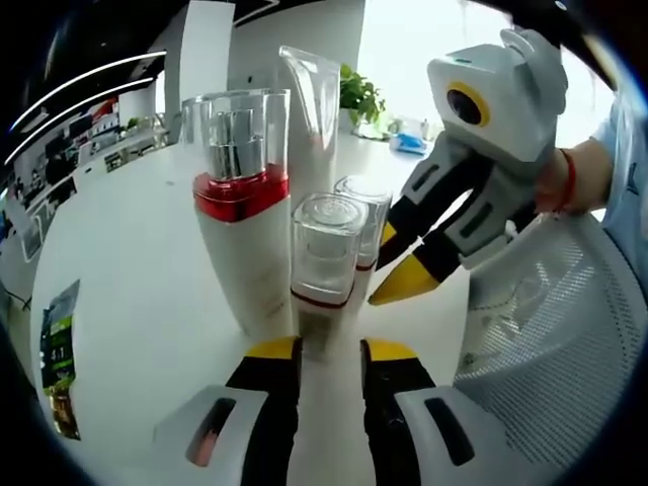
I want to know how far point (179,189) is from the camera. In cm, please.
35.6 centimeters
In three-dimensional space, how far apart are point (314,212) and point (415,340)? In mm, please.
149 millimeters
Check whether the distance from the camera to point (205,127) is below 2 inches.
no
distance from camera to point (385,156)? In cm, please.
65.5 centimeters
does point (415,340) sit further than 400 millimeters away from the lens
no
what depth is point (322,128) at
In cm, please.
10.3 centimeters
